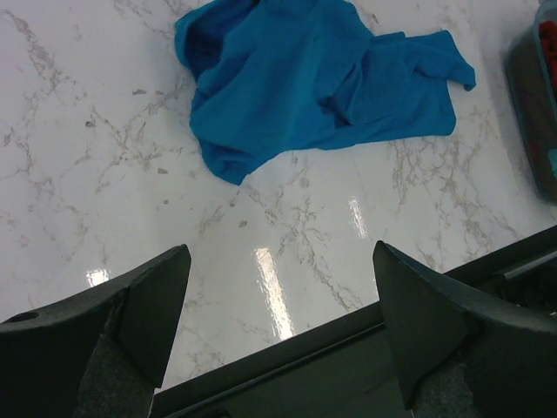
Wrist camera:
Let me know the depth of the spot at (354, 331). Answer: 16.3 inches
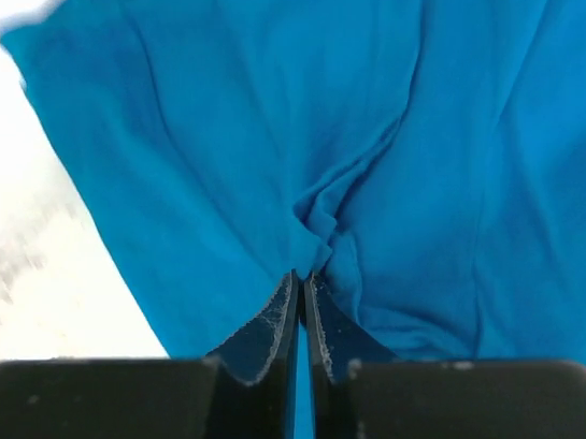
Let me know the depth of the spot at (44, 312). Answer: 7.8 inches
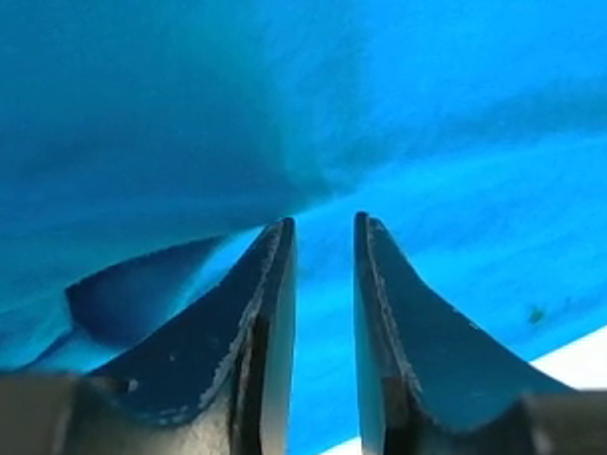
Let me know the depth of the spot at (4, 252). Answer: 5.1 inches
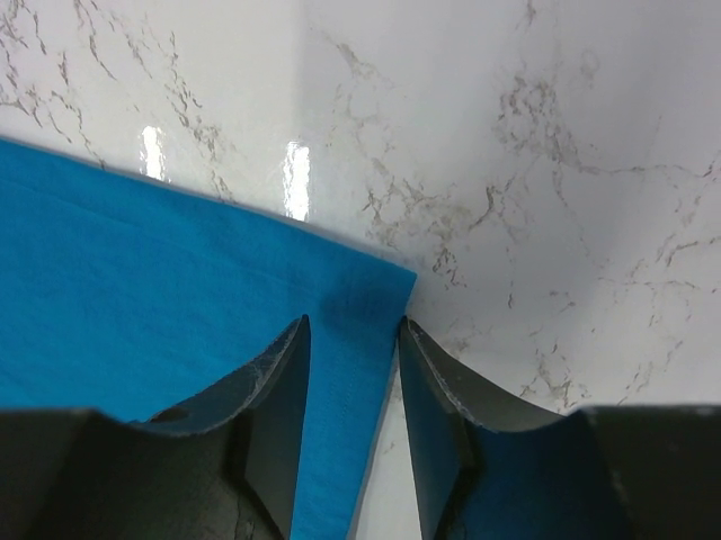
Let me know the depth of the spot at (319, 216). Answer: 5.8 inches
